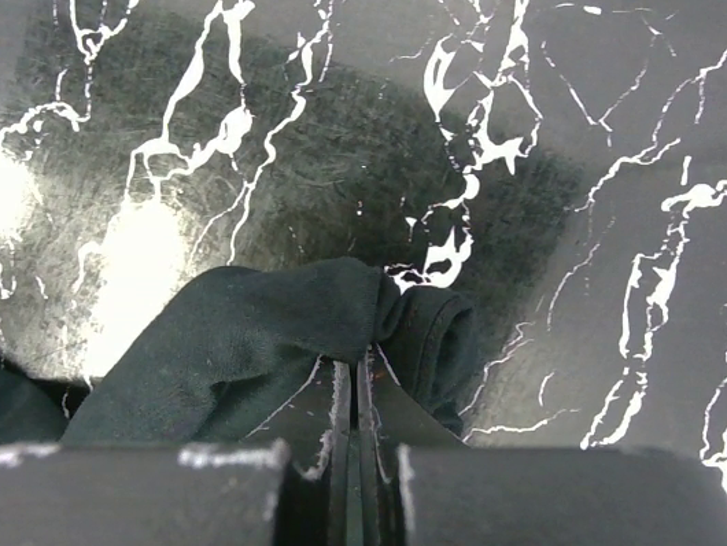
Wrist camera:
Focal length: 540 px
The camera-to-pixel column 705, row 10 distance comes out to 210mm.
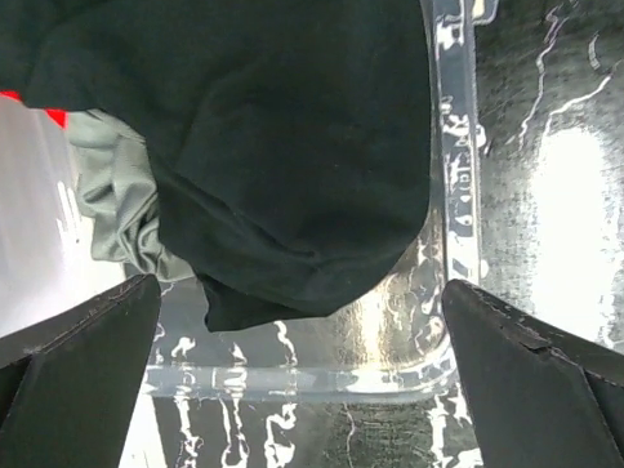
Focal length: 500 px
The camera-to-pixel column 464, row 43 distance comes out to 193mm.
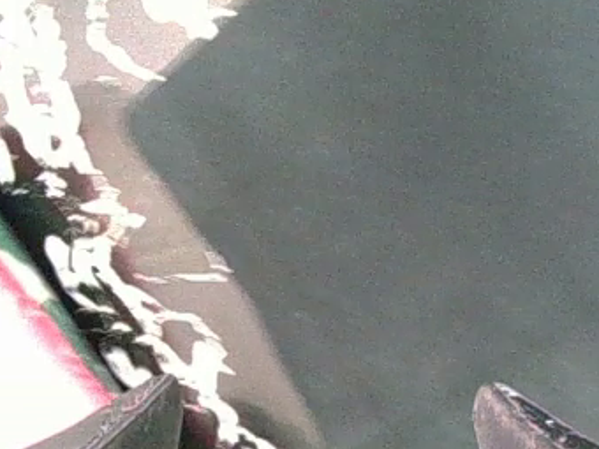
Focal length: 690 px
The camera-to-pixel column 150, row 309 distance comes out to 279mm.
